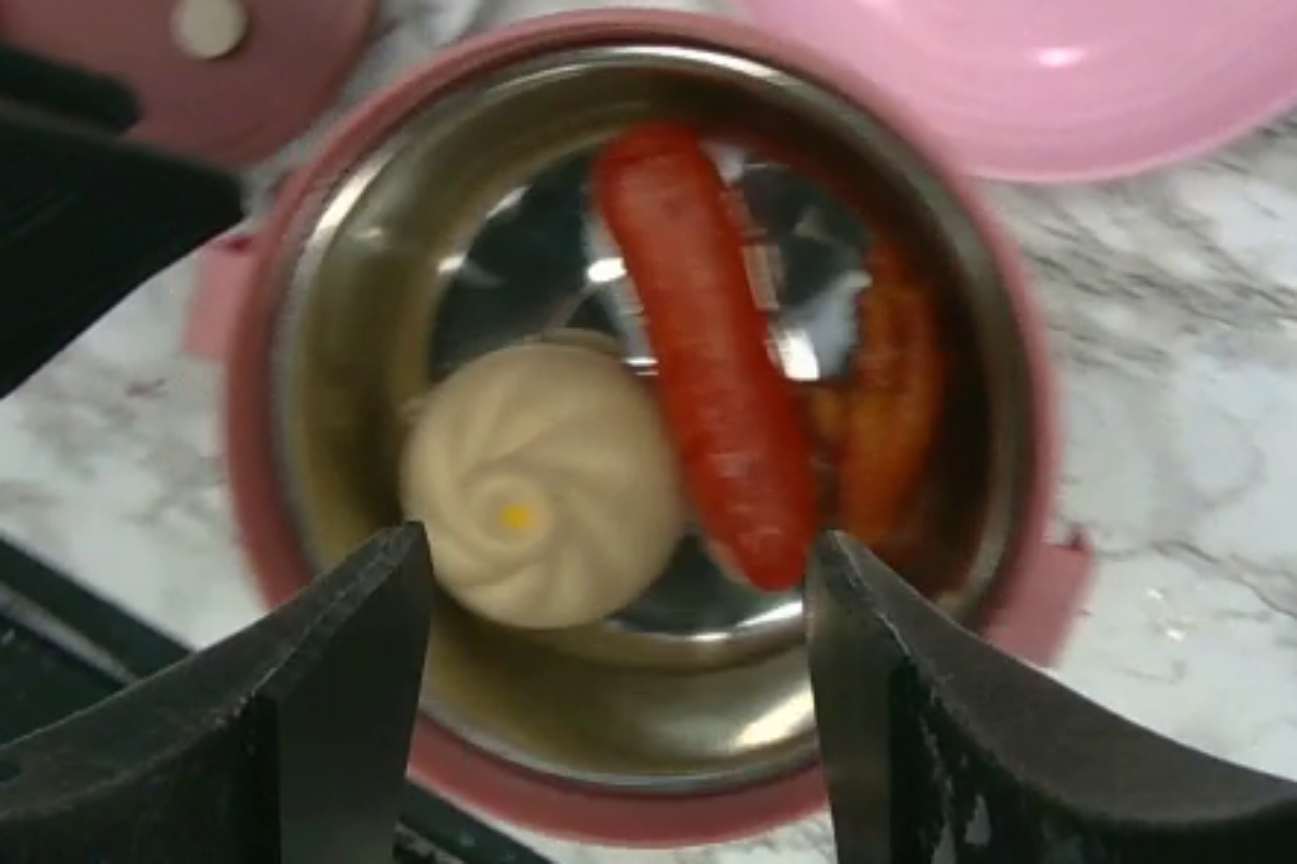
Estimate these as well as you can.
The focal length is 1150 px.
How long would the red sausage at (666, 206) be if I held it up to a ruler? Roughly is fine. About 9 cm, I think.
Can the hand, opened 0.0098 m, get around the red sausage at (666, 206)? no
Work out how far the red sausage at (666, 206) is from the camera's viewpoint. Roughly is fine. 22 cm, roughly.
